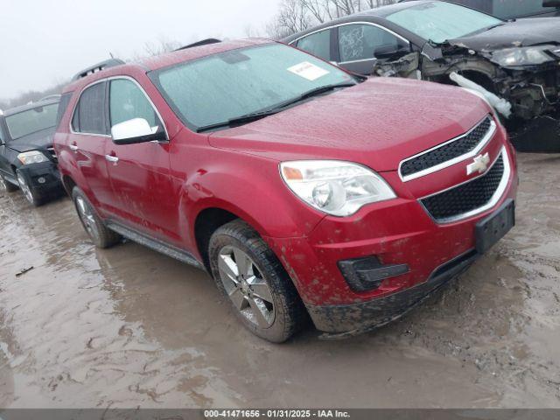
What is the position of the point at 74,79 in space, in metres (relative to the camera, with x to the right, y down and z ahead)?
(-2.49, -1.59, 5.71)

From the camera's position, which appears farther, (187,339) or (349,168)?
(187,339)

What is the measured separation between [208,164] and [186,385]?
1.21 meters

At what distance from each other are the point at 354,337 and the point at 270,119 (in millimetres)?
1315

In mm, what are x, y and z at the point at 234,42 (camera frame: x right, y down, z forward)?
(-356, -1323, 3715)

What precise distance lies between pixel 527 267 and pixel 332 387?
56.7 inches

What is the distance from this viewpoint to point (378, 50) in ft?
16.3

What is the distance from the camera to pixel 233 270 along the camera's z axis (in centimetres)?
265

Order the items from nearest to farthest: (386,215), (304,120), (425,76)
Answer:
1. (386,215)
2. (304,120)
3. (425,76)

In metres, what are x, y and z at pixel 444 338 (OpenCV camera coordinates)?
(0.85, 0.66, 2.42)

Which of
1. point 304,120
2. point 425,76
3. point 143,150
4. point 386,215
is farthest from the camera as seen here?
point 425,76

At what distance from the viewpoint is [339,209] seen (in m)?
2.06

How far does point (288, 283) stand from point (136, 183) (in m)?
1.49

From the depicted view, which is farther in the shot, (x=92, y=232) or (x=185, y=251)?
(x=92, y=232)

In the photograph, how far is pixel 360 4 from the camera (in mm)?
36688

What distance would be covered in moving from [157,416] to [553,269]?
7.73 feet

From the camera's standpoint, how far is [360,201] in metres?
2.06

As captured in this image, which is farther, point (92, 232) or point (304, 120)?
point (92, 232)

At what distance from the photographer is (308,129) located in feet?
7.83

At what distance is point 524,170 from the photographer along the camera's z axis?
14.2ft

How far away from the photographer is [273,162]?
7.29 ft

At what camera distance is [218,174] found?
8.07ft

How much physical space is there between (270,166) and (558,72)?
3293 millimetres
